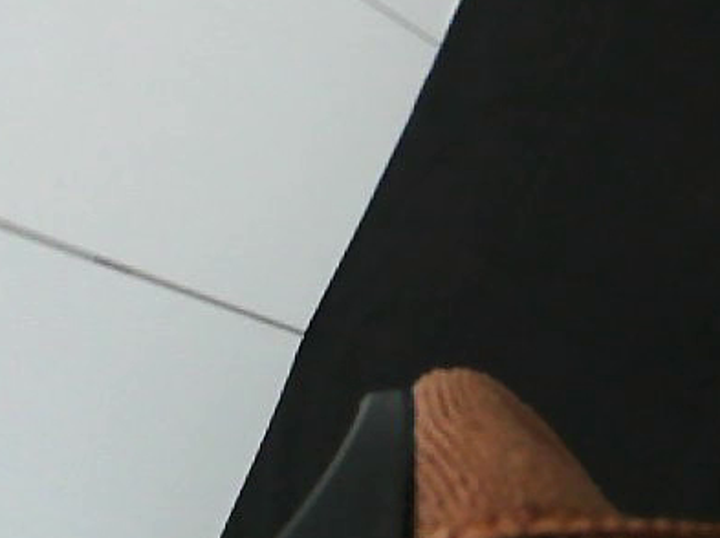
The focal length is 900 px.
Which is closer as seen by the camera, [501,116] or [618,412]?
[618,412]

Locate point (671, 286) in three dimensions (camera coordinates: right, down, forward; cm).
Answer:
(24.1, 1.4, 69.0)

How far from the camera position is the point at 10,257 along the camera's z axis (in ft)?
3.00

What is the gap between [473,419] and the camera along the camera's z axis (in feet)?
0.35

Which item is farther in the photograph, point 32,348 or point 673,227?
point 32,348

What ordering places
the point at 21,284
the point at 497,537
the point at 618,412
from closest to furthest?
the point at 497,537 → the point at 618,412 → the point at 21,284

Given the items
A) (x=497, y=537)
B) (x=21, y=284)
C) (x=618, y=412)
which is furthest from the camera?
(x=21, y=284)

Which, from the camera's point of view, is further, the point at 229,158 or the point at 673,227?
the point at 229,158

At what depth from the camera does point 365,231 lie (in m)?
1.10

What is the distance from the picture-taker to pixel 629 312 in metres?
0.72

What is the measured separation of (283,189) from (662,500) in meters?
0.55

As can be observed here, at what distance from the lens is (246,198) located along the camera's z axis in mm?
1009

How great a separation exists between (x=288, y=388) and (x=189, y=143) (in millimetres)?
327

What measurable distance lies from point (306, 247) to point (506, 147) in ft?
0.89

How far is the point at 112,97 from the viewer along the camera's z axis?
0.92m

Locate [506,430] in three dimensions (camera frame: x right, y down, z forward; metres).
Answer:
(0.017, 0.018, 0.103)

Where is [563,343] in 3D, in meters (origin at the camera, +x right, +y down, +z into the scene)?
(0.173, 0.063, 0.765)

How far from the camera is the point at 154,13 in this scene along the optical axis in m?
0.92

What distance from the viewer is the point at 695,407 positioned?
0.64 metres

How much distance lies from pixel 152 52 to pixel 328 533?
904mm

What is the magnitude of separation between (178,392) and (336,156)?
1.045ft

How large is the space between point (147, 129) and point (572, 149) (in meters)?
0.43

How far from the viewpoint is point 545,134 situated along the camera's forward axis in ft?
2.88
